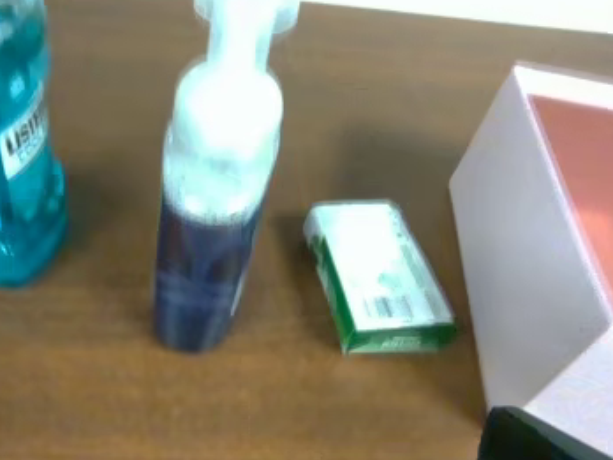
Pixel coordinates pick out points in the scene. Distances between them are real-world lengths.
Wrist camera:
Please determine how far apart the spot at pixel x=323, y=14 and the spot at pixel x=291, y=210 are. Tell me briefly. approx 30.1 centimetres
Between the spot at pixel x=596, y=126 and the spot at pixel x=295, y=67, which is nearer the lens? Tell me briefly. The spot at pixel x=596, y=126, I think.
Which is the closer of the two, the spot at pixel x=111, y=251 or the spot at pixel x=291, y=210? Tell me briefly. The spot at pixel x=111, y=251, I think.
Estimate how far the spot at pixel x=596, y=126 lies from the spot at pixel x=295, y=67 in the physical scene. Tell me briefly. Approximately 23.1 centimetres.
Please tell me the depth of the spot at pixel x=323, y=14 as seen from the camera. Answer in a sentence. It's 58.6 centimetres away.
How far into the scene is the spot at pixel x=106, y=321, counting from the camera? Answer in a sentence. It's roughly 27.5 centimetres from the lens.
